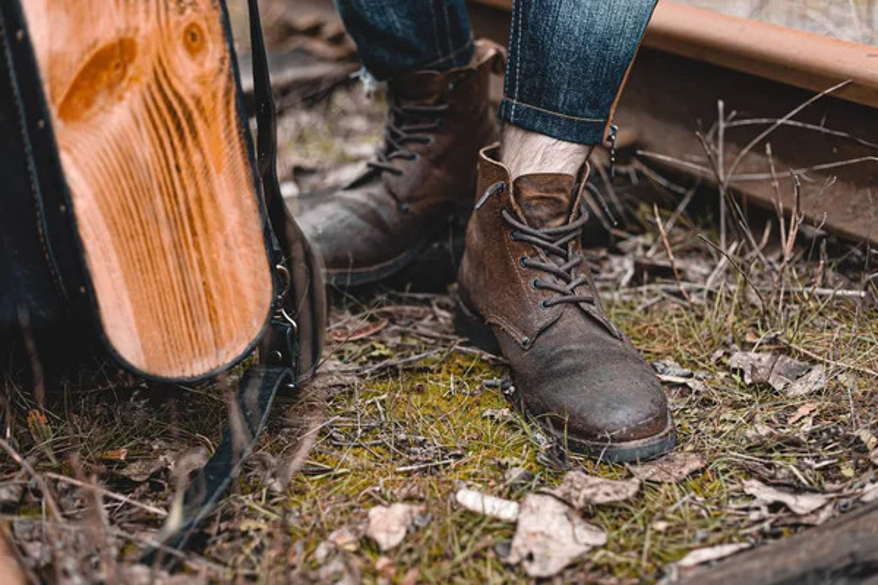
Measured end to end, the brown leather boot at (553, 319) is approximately 30.5 cm.
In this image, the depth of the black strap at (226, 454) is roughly 100.3 cm.
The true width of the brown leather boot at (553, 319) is 11.3 cm.
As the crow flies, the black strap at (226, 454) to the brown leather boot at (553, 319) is 32.0 cm.
